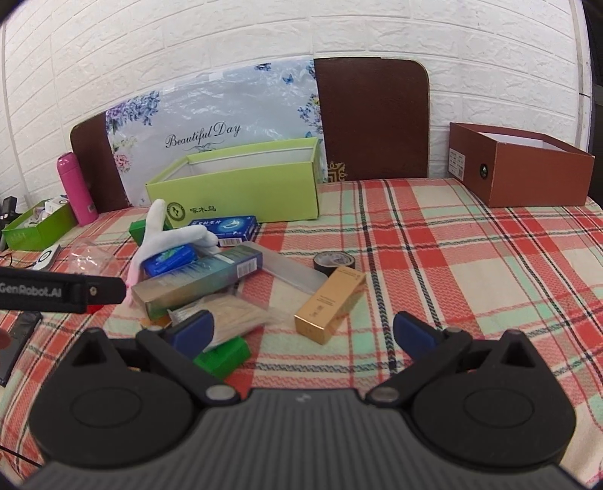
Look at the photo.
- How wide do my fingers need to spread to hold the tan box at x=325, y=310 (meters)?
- 0.034 m
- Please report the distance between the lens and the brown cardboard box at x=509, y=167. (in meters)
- 0.335 m
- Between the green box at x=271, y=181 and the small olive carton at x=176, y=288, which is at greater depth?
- The green box
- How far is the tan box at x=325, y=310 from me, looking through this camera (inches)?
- 9.3 in
